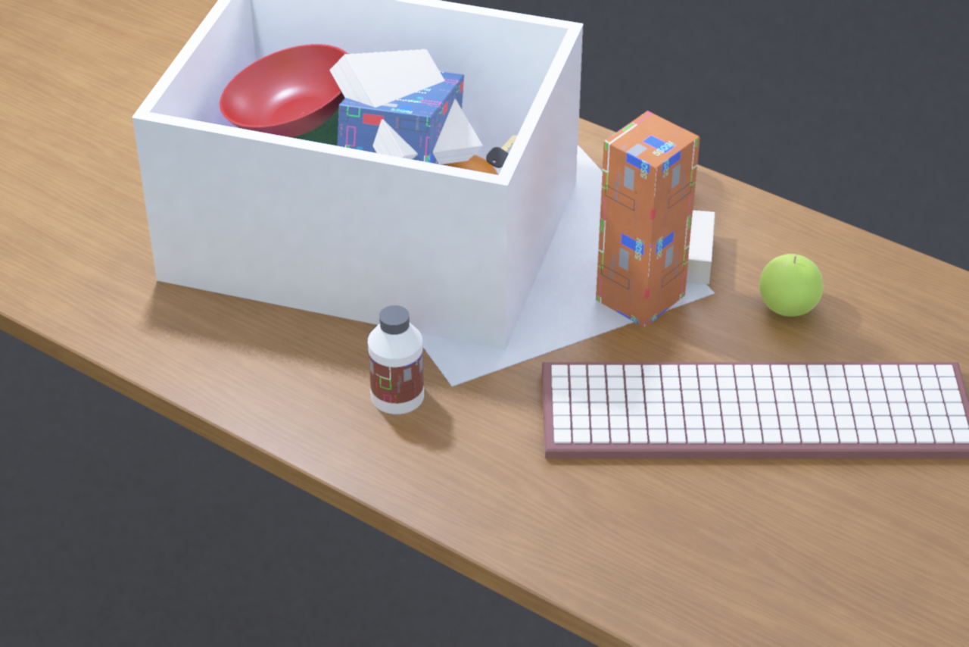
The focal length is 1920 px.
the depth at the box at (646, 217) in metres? 1.97
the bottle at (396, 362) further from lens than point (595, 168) No.
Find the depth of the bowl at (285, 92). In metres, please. 2.13
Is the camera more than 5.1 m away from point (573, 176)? No.
